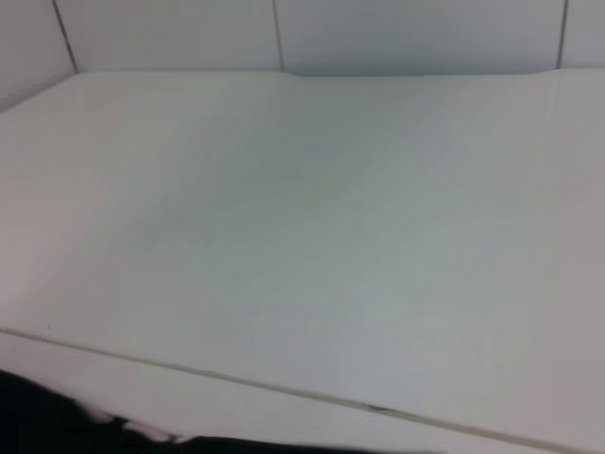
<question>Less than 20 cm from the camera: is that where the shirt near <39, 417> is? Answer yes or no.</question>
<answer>No</answer>
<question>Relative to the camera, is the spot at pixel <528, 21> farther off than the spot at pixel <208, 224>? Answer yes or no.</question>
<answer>Yes</answer>
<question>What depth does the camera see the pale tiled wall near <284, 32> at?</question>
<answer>Depth: 87.5 cm.</answer>
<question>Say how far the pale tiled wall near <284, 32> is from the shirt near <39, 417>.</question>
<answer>Around 67.9 cm, point to point.</answer>
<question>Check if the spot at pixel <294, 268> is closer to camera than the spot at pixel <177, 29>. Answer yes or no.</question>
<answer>Yes</answer>
